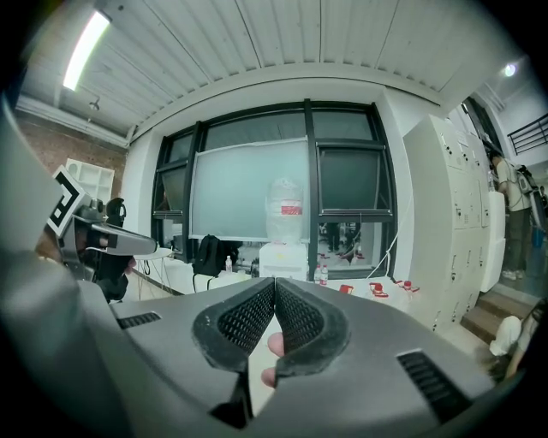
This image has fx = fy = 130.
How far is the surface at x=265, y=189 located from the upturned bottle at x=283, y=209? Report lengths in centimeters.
74.8 cm.

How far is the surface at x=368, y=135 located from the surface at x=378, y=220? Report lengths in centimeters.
113.1 cm.

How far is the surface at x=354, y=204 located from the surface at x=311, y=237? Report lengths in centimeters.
64.0 cm.

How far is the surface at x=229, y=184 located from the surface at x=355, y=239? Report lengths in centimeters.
171.4 cm.

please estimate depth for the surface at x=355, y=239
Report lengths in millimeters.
1385 mm.

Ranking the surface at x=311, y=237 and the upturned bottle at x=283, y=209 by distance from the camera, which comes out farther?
The surface at x=311, y=237.

